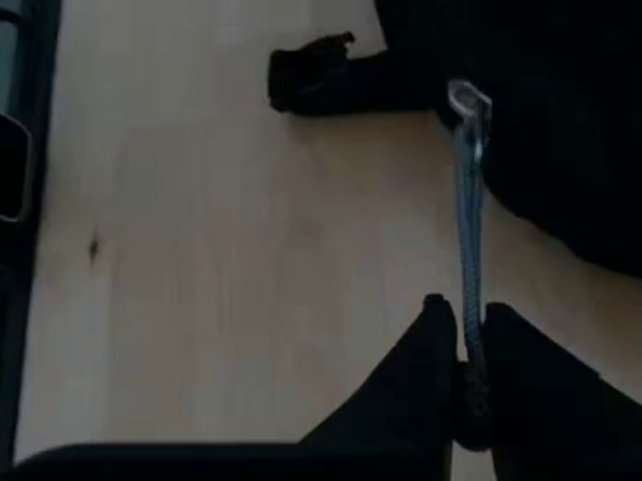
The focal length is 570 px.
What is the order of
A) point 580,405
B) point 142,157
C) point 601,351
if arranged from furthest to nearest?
point 142,157, point 601,351, point 580,405

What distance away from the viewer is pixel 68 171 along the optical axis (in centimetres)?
25.4

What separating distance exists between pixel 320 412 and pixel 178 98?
14.4 cm

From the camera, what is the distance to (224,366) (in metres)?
0.21

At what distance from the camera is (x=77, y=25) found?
0.28m

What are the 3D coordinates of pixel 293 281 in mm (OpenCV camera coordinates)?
(-9, 15, 211)

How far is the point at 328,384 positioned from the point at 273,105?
4.34 inches

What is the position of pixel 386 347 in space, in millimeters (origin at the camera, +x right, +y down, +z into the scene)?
(23, 37, 195)

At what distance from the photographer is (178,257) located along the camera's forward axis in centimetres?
22.7

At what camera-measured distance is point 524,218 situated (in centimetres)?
19.6

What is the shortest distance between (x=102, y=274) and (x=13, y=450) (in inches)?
2.60

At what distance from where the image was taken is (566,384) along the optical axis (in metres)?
0.07

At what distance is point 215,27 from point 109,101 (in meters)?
0.06

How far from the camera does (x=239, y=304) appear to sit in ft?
0.70

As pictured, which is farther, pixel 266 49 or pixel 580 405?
pixel 266 49

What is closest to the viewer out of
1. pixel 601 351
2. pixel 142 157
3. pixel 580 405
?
pixel 580 405

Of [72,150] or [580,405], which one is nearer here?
[580,405]

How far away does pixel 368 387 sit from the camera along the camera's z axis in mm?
72

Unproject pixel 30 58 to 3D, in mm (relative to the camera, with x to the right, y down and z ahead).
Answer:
(-130, -83, 280)

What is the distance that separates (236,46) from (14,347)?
0.483 feet

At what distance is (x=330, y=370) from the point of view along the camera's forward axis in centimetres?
19.7

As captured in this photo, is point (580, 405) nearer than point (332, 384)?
Yes
